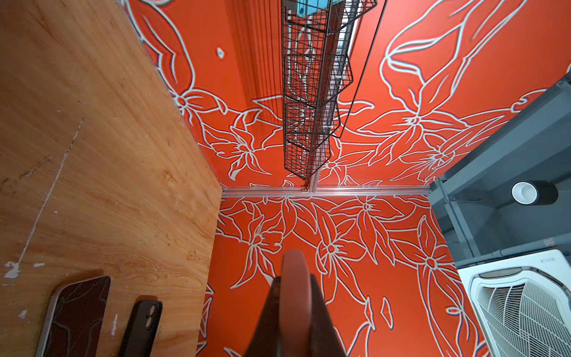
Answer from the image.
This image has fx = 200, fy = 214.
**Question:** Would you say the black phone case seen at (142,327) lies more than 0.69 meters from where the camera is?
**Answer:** No

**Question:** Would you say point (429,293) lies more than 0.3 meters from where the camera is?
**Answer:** Yes

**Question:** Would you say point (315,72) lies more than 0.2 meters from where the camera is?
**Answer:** Yes

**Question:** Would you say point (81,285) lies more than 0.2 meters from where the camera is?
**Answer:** Yes

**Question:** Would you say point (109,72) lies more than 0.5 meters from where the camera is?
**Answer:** No

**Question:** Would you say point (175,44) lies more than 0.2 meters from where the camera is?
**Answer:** Yes

